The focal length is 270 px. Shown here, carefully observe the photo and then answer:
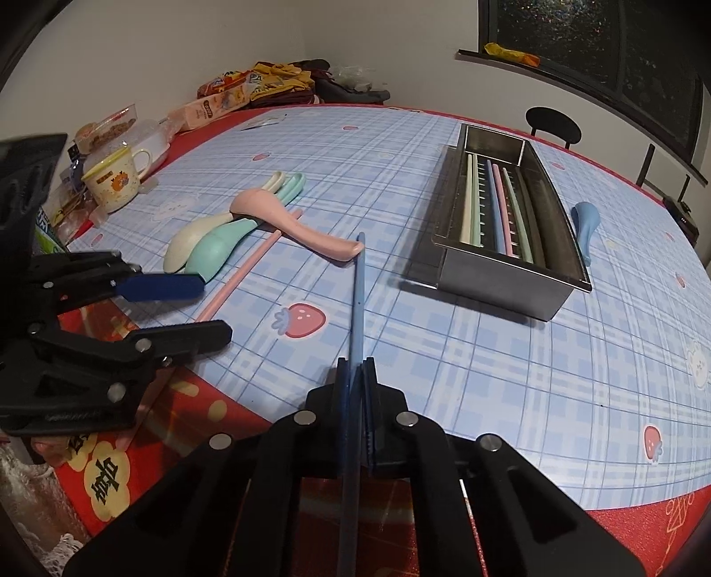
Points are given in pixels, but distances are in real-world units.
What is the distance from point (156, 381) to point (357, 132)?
414mm

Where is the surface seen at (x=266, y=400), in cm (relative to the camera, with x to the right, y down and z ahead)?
(-4.3, 5.3, 12.5)

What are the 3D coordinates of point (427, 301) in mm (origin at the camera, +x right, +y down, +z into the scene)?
(44, 4, 159)

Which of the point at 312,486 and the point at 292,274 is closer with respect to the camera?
the point at 312,486

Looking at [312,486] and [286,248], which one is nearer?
[312,486]

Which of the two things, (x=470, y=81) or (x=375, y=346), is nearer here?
(x=375, y=346)

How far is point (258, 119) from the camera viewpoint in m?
0.516

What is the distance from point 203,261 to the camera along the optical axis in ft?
0.575

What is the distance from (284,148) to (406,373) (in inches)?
13.90

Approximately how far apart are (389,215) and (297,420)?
0.182 metres

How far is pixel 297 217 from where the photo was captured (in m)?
0.221

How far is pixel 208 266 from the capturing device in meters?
0.175

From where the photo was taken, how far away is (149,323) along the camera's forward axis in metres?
0.158

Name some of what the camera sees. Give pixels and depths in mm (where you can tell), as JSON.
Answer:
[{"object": "blue spoon", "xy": [584, 221]}, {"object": "mug", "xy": [116, 179]}, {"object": "steel tray", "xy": [556, 284], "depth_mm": 119}, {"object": "pink spoon", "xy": [284, 221], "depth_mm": 201}, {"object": "blue chopstick", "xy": [357, 292], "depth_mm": 165}]

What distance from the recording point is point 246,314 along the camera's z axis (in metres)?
0.159

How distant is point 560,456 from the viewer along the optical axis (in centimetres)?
9.0

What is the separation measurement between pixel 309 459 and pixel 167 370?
12.2cm

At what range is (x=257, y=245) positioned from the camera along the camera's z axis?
202 mm
